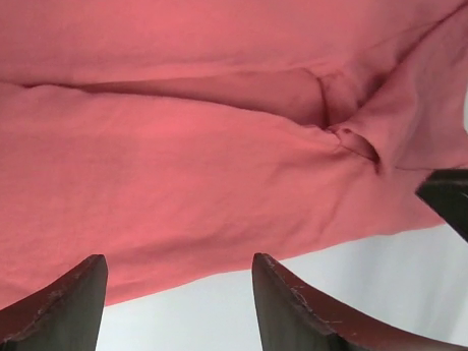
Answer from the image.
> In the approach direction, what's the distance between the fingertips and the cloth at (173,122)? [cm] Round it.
11cm.
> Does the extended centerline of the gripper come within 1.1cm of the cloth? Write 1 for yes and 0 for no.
0
